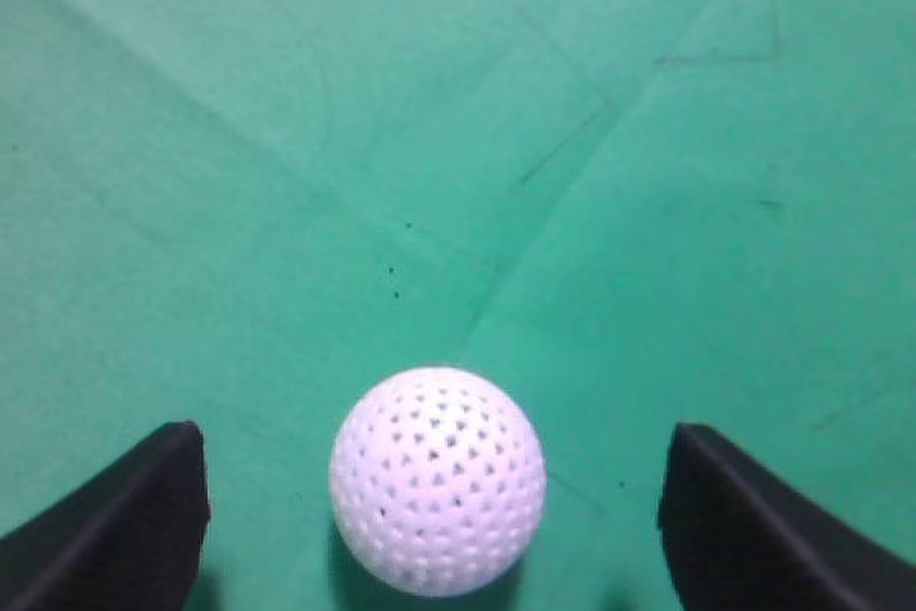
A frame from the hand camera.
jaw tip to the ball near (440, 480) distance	0.003 metres
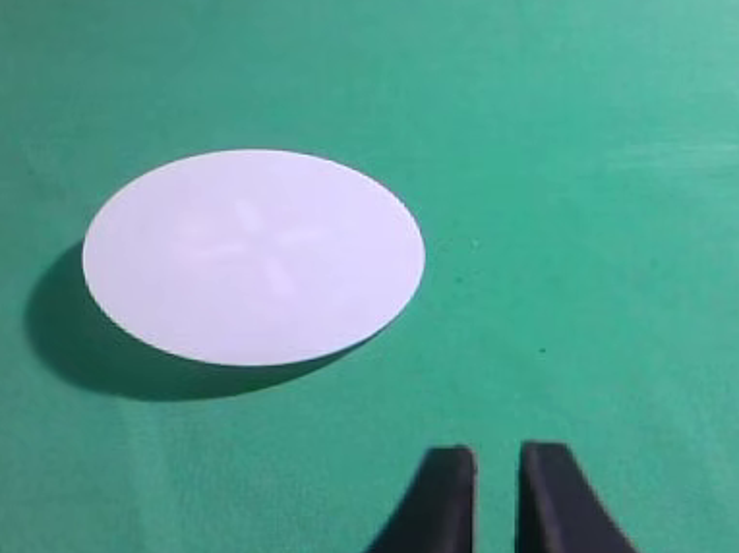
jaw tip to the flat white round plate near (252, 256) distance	0.238 metres
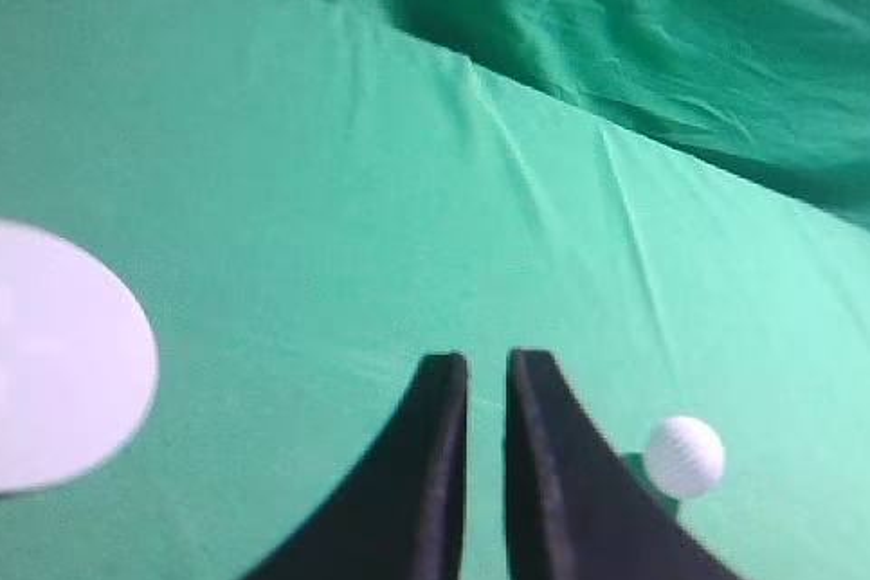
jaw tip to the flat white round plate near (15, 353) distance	0.278 metres
